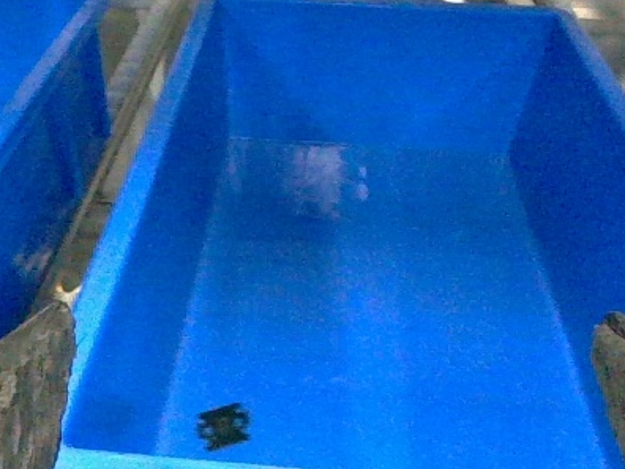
sideways and up-down end effector shift to the small black clip (cm)	4.1 to the left / 30.3 down
the small black clip ahead of fingertips along the gripper's axis (cm)	22.6
